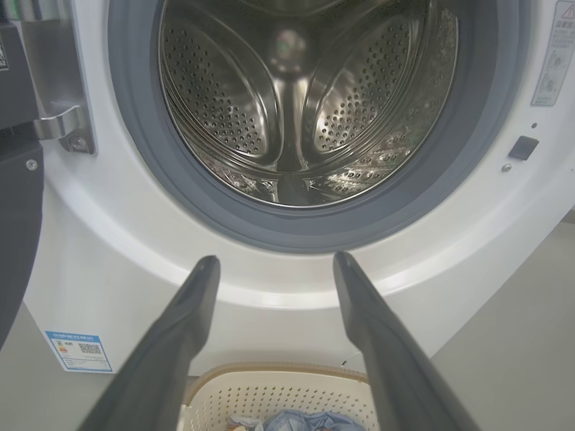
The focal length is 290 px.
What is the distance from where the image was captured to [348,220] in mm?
326

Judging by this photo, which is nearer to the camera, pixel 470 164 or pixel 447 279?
pixel 470 164

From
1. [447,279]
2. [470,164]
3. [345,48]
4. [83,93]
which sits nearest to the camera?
[83,93]

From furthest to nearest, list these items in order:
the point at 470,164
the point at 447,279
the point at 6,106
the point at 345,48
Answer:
the point at 345,48, the point at 447,279, the point at 470,164, the point at 6,106

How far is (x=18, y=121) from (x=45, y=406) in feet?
1.378

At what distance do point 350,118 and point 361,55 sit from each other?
108 mm

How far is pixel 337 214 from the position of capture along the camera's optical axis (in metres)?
0.336

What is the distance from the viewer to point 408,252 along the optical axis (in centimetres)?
34.3

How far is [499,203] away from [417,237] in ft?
0.290

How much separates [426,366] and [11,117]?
0.233 meters

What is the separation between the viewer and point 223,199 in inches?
11.72

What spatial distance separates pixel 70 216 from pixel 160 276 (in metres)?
0.101

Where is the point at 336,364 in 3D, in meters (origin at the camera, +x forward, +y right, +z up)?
(0.463, 0.076, -0.233)

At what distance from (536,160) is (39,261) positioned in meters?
0.491

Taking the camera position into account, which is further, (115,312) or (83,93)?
(115,312)

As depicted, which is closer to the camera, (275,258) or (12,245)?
(12,245)

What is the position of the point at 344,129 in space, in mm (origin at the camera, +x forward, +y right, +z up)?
(559, 108, 164)

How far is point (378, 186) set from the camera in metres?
0.334

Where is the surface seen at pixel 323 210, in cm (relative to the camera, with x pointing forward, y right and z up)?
(34.5, 4.1, 0.5)

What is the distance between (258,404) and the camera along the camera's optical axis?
41.0 cm

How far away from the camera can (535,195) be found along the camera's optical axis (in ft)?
0.941

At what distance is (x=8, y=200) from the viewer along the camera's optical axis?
0.579 ft

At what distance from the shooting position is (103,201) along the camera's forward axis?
0.862 feet
